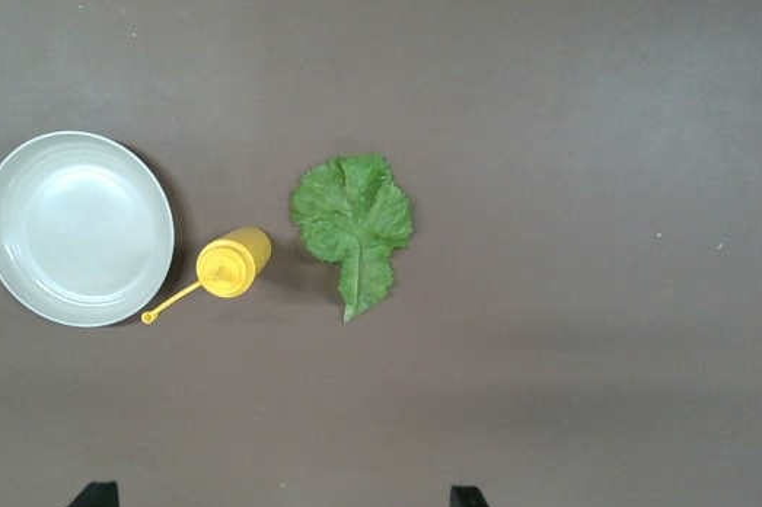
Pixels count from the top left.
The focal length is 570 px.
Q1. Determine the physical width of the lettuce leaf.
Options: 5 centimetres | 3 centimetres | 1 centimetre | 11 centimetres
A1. 11 centimetres

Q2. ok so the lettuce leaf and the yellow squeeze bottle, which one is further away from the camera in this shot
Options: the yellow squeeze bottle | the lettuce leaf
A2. the lettuce leaf

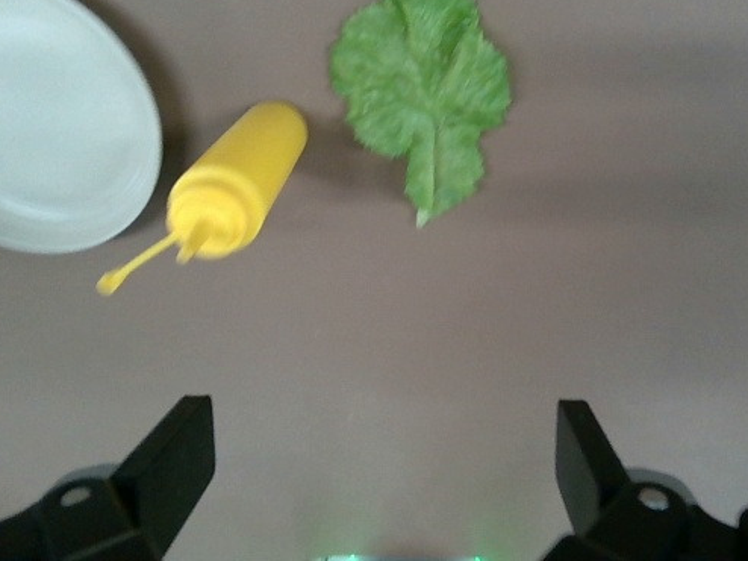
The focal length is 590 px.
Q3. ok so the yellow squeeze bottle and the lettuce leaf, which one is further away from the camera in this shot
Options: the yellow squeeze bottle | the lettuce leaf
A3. the lettuce leaf

